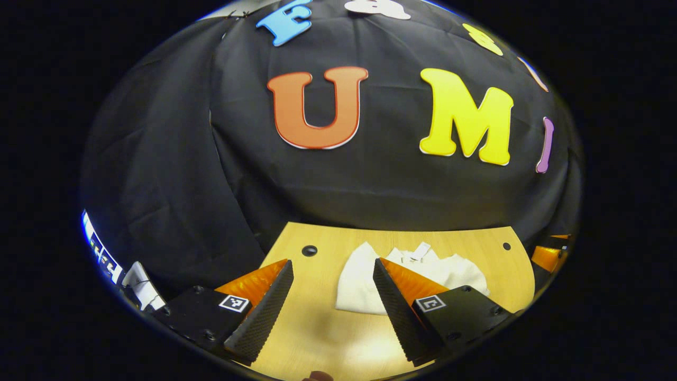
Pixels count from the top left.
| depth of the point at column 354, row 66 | 0.394m |
